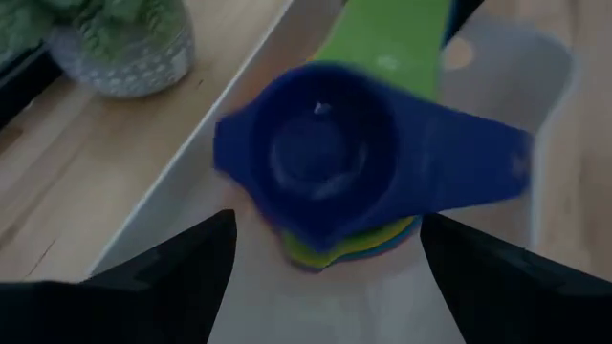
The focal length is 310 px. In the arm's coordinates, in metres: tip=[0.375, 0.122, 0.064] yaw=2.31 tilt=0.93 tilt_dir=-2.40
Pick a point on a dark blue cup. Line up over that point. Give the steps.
Dark blue cup: pixel (320, 157)
Where the gripper would land: (328, 277)
Offset right in the image ≈ -0.005 m
Offset up in the image ≈ 0.025 m
Image right, in the arm's axes = (cos(yaw), sin(yaw)) = (cos(2.31), sin(2.31)) = (-0.674, 0.739)
Image up, in the arm's axes = (-sin(yaw), cos(yaw)) = (-0.739, -0.674)
Move = offset right × image right + offset up × image up = -0.005 × (-0.674, 0.739) + 0.025 × (-0.739, -0.674) = (-0.015, -0.021) m
New position = tip + move = (0.375, 0.122) + (-0.015, -0.021) = (0.360, 0.101) m
Distance to move = √((-0.015)² + (-0.021)²) = 0.026 m
Already lined up (within 0.02 m)? 0.026 ≥ 0.02, so no
